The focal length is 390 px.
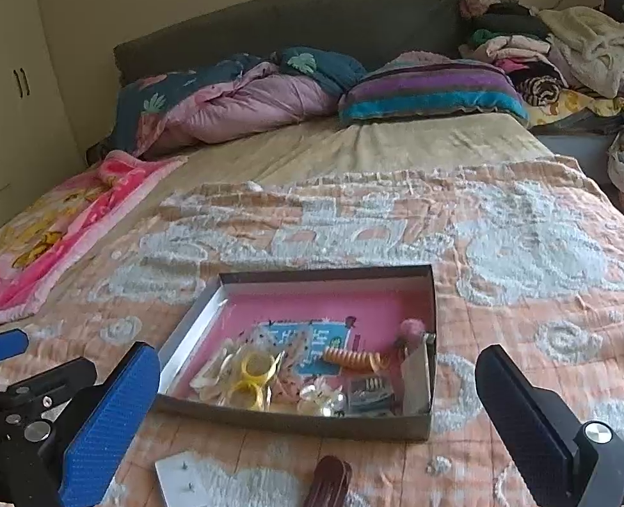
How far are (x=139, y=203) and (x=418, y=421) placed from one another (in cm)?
101.7

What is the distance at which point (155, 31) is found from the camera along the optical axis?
2159 millimetres

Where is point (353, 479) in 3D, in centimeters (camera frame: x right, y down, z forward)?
(3.5, 19.5, 29.9)

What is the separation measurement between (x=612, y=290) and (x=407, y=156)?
633 mm

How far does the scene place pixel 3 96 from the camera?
74.85 inches

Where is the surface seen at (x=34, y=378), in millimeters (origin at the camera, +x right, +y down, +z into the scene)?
(-132, 61, 147)

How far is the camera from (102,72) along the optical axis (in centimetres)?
234.2

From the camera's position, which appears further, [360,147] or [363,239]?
[360,147]

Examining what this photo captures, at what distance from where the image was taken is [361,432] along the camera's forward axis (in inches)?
12.60

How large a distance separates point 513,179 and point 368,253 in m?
0.363

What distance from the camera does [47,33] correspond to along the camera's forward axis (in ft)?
7.193

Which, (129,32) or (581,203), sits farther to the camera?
(129,32)

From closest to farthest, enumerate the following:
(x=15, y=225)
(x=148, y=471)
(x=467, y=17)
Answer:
(x=148, y=471) → (x=15, y=225) → (x=467, y=17)

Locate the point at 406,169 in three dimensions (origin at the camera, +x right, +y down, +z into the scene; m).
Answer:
(0.202, -0.178, 0.812)

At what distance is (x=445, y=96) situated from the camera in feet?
3.759

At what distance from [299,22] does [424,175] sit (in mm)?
1585

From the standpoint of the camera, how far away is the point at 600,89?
3.961 ft

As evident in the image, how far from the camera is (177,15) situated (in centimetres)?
210.0

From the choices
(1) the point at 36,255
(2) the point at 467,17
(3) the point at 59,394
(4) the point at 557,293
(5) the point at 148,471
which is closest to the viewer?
(3) the point at 59,394

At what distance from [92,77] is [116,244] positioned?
2.324 meters

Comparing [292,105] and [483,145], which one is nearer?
[483,145]

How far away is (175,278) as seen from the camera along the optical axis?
0.641 m

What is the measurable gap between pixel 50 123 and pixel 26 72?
18.19 inches
